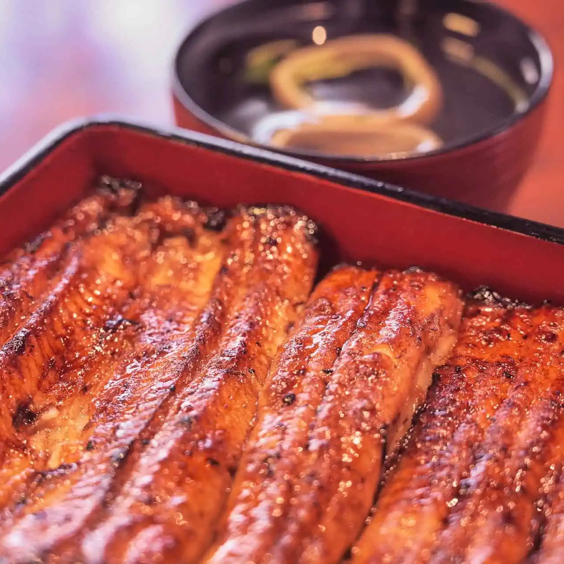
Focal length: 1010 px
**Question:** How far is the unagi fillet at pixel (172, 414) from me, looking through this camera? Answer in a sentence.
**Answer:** The unagi fillet at pixel (172, 414) has a depth from the camera of 20.8cm.

